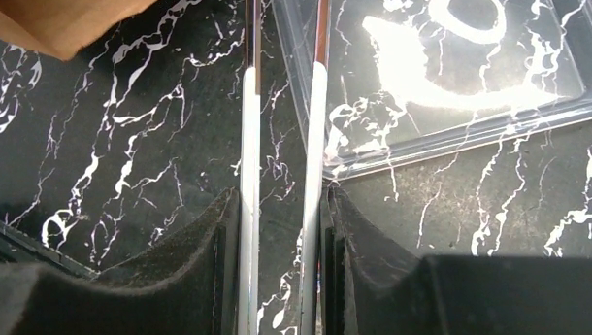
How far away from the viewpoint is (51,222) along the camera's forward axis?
379mm

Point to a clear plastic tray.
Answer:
(476, 138)

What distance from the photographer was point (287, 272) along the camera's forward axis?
33.9 centimetres

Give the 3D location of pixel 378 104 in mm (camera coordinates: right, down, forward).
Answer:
(68, -53, 347)

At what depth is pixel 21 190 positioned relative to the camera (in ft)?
1.274

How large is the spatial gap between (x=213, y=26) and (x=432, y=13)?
19.5 cm

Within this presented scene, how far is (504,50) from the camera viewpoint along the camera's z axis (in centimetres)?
33.6

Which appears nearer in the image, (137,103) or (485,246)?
(485,246)

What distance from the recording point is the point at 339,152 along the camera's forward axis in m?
0.347

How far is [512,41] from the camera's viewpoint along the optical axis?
1.102ft

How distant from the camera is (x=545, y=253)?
0.313 m

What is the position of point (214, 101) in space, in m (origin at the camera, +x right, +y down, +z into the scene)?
(-0.071, -0.058, 0.371)

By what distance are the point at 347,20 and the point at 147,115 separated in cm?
19.7

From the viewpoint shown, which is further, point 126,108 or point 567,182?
point 126,108

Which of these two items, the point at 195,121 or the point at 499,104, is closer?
the point at 499,104

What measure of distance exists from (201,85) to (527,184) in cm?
28.2

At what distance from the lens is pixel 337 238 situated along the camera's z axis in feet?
0.313

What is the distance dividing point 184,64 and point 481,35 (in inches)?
10.22
